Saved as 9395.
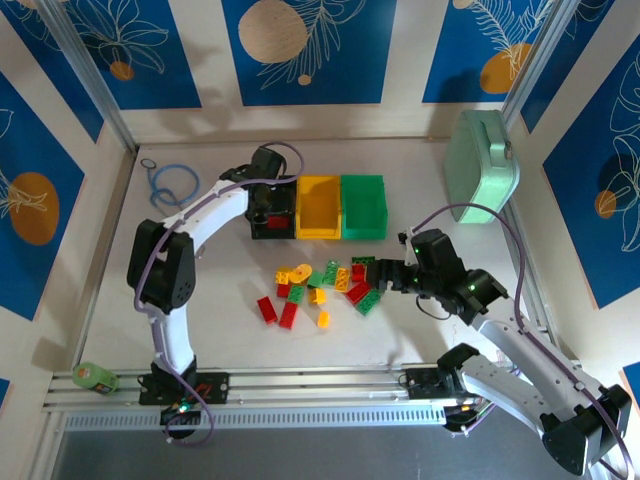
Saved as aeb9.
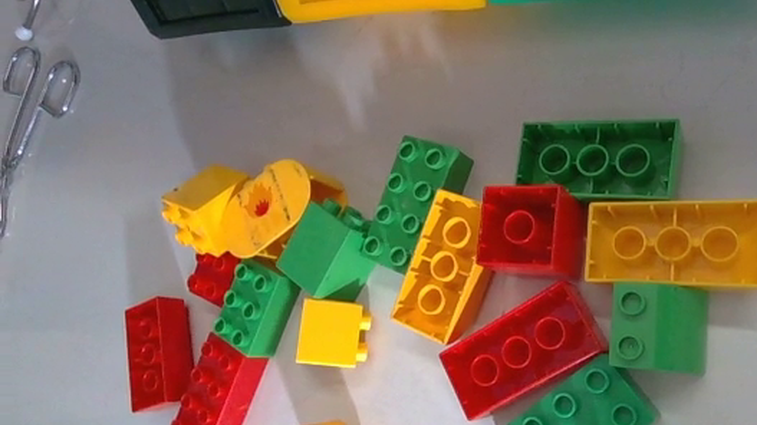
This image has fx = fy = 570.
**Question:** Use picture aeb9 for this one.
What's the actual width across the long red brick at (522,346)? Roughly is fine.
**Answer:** 3 cm

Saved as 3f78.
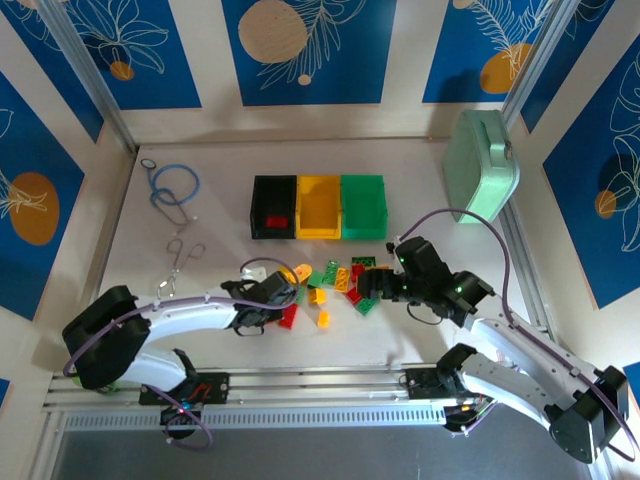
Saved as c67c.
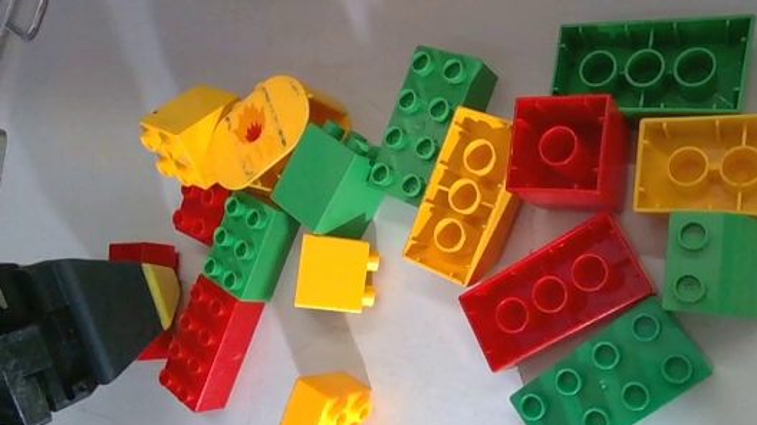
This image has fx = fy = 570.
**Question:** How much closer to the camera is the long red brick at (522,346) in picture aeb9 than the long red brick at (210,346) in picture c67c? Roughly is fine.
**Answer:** 5 cm

